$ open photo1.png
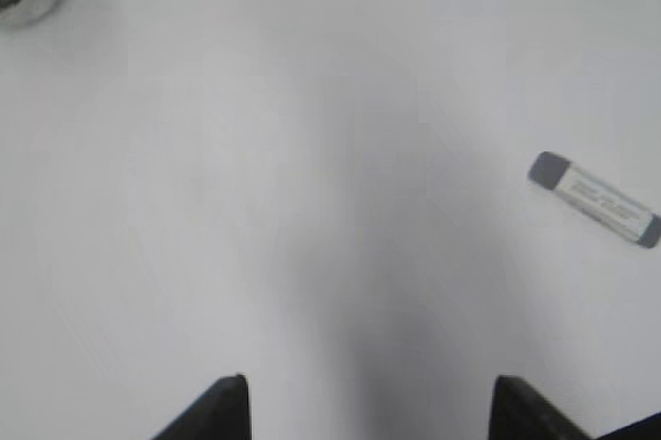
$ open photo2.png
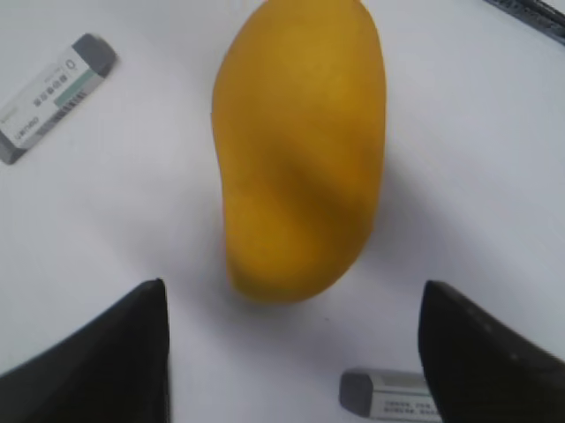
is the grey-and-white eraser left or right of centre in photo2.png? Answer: Left
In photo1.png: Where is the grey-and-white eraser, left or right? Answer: Right
